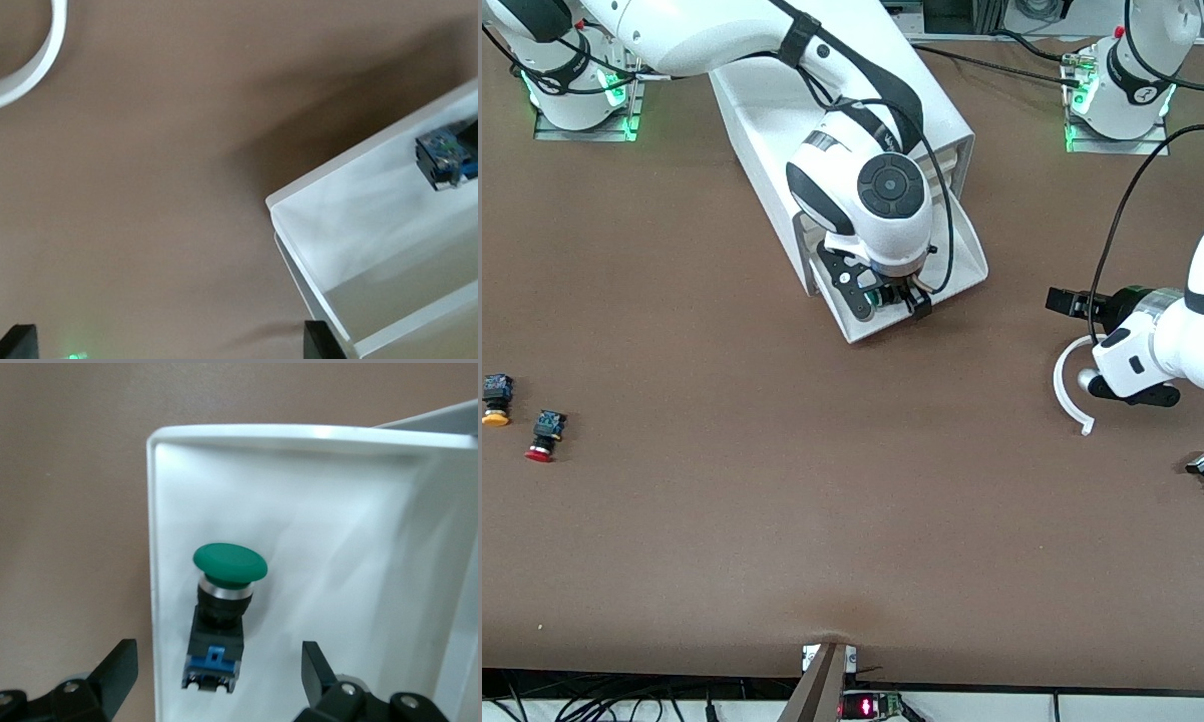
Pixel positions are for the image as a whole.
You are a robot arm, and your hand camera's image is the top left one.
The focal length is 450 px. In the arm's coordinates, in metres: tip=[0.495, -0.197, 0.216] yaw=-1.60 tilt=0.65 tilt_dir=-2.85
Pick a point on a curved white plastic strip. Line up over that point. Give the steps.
Curved white plastic strip: pixel (47, 53)
Where the gripper would land: (113, 57)
Offset right in the picture: about -0.043 m
Offset up in the picture: about 0.020 m
Picture right, in the arm's axes = (cos(yaw), sin(yaw)) = (cos(-1.60), sin(-1.60)) = (-0.029, -1.000)
Picture up, in the arm's axes = (-sin(yaw), cos(yaw)) = (1.000, -0.029)
Move = offset right * picture right + offset up * picture up = -0.043 * (-0.029, -1.000) + 0.020 * (1.000, -0.029) = (0.021, 0.042) m
Target = tip + move = (0.495, -0.197) + (0.021, 0.042) = (0.516, -0.155) m
Length of the move = sqrt(0.021^2 + 0.042^2) = 0.047 m
Lined up before the move (within 0.02 m)? 0.047 >= 0.02, so no
